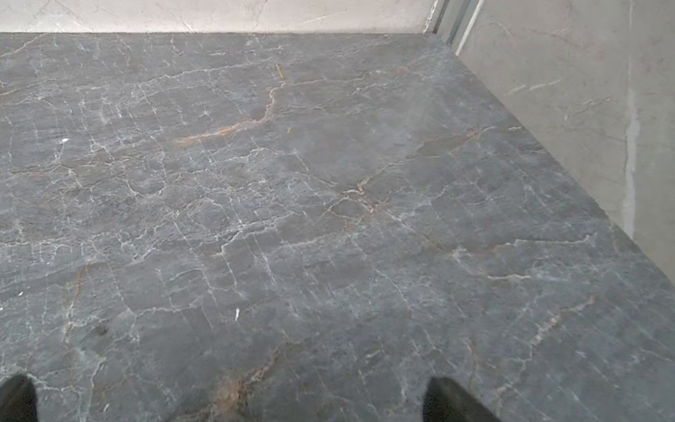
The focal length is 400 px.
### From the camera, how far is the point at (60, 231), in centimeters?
20.4cm

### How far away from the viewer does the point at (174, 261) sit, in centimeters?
21.5cm

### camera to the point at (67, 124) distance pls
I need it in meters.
0.256m

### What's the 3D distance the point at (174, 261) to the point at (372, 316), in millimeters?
112mm

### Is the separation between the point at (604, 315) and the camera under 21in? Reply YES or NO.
YES

